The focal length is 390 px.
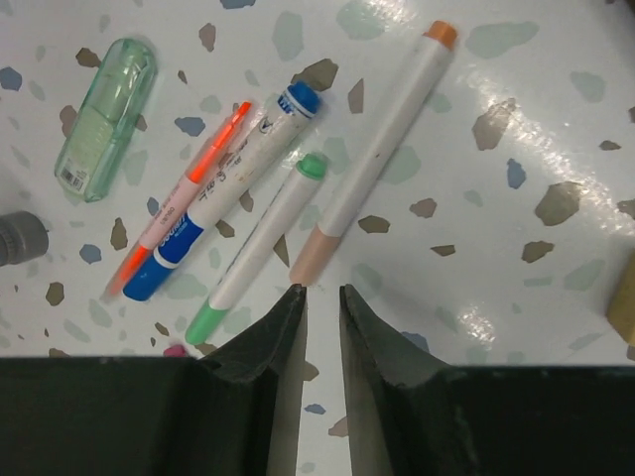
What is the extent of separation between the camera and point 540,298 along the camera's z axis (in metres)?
0.166

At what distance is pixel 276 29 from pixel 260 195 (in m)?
0.072

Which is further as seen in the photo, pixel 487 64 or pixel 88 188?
pixel 88 188

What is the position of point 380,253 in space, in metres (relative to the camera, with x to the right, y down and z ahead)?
(0.025, 0.004, 0.179)

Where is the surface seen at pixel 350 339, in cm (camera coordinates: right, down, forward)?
(0.6, 2.2, 8.9)

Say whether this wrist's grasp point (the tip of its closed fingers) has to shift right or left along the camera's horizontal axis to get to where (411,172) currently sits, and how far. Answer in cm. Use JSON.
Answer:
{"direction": "right", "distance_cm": 3.8}

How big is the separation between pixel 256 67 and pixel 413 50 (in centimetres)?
6.7

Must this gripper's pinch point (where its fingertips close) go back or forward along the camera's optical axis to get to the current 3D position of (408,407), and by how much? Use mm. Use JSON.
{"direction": "back", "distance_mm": 108}

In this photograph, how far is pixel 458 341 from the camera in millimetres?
182

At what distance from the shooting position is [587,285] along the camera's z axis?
0.159 m

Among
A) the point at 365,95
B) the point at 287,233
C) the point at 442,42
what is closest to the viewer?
the point at 442,42

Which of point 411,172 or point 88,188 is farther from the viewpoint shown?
point 88,188

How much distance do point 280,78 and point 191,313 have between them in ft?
0.441

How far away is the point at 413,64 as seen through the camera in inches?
5.77

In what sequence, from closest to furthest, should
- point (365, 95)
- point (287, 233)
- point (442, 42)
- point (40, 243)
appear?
point (442, 42) < point (365, 95) < point (287, 233) < point (40, 243)

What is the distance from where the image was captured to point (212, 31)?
169mm

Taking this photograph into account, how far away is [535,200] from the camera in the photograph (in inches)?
6.12

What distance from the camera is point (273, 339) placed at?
8.9cm

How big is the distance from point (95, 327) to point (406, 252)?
0.200 meters

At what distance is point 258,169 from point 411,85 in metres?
0.072

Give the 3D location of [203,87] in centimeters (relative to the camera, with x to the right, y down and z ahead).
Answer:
(-5.6, -7.2, 17.8)

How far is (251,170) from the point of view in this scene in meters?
0.171

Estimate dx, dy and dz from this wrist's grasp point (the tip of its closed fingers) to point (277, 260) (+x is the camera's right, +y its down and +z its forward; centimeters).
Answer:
(-2.3, -1.0, 4.6)

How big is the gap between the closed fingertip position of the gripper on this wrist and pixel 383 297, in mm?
47

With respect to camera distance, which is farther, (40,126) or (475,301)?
(40,126)

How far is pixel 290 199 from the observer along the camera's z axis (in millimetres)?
175

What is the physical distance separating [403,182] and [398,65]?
4.7 cm
